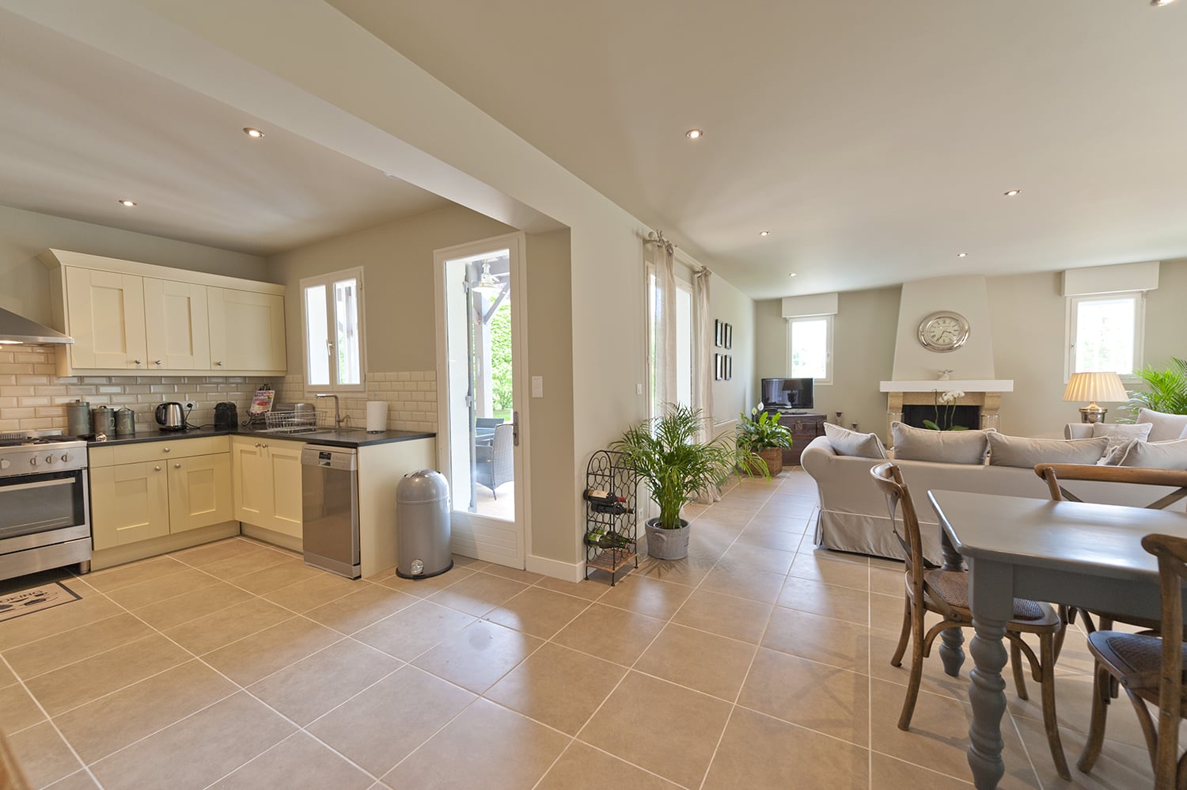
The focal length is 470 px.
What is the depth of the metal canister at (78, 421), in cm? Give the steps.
Edges: (77, 400), (79, 438)
Physical size ~ 27.9 cm
Apparent size = sqrt((79 - 77)**2 + (438 - 400)**2) = 38 px
Depth = focal length * physical size / apparent size = 470 * 27.9 / 38 = 345.1 cm
